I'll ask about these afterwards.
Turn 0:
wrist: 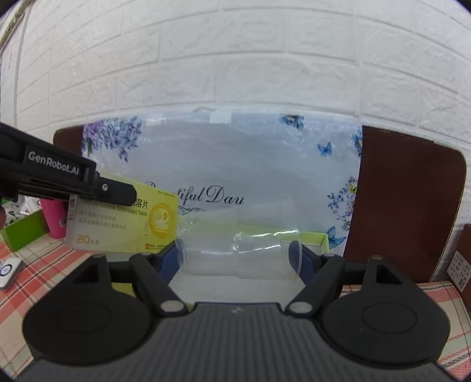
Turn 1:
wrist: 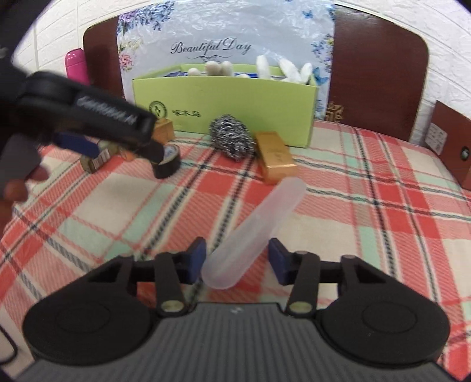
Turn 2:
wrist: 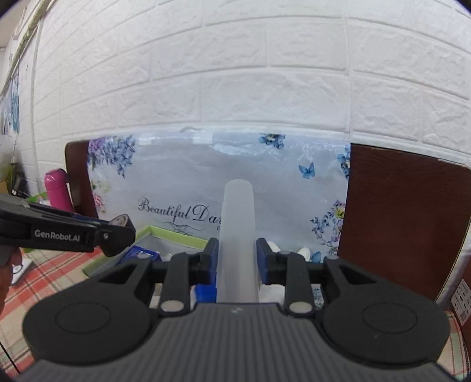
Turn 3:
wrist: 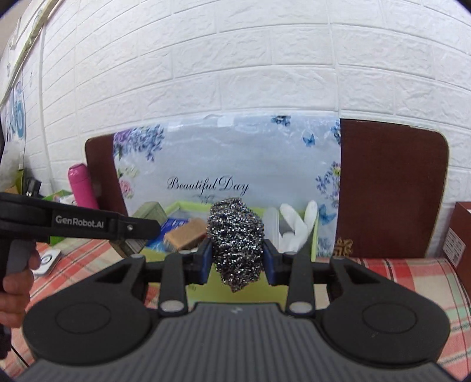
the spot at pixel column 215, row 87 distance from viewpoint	363 millimetres
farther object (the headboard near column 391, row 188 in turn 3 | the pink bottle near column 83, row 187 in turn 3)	The pink bottle
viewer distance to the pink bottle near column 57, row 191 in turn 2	416 millimetres
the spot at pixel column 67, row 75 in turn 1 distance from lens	400 millimetres
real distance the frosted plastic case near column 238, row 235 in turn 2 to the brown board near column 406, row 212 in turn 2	220 millimetres
